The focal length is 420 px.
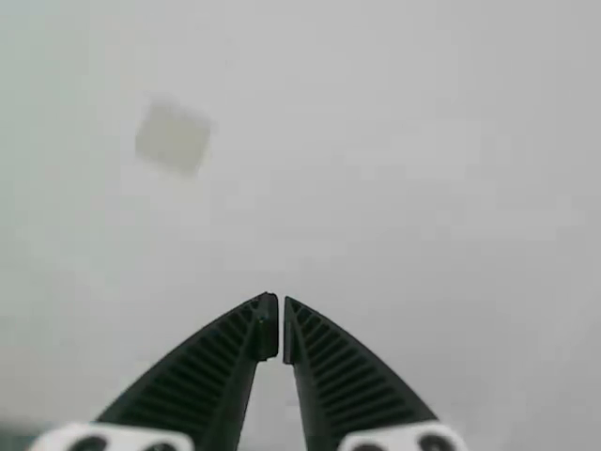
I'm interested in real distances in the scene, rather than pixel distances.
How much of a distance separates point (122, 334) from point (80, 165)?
0.18m

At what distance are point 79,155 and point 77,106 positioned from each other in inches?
1.62

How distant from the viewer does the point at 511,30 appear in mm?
394

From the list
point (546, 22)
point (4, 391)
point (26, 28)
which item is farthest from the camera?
point (4, 391)

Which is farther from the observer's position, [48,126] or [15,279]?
[15,279]

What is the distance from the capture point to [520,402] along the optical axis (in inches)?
22.38

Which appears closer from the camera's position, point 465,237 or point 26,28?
point 26,28

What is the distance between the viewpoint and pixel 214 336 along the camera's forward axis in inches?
4.09

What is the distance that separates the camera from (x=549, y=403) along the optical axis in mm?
540

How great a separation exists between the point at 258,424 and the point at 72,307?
0.27 m

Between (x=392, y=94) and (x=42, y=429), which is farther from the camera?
(x=42, y=429)

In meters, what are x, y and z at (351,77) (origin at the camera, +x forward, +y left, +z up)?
(0.388, -0.038, 0.136)

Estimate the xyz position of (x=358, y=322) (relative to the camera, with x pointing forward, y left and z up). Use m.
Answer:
(0.486, -0.055, -0.111)

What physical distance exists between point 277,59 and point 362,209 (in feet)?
0.54

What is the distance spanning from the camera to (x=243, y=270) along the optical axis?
0.44 meters

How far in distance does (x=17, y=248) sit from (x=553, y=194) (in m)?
0.54

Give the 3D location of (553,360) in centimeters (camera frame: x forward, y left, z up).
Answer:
(53.6, -30.7, -16.9)

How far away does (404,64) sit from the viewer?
0.39 meters

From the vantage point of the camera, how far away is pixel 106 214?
39.2 cm

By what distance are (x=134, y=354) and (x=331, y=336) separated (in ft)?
1.37

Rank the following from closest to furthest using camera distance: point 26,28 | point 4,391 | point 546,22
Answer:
1. point 26,28
2. point 546,22
3. point 4,391

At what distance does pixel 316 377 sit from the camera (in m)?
0.09

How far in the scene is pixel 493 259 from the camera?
0.48 meters
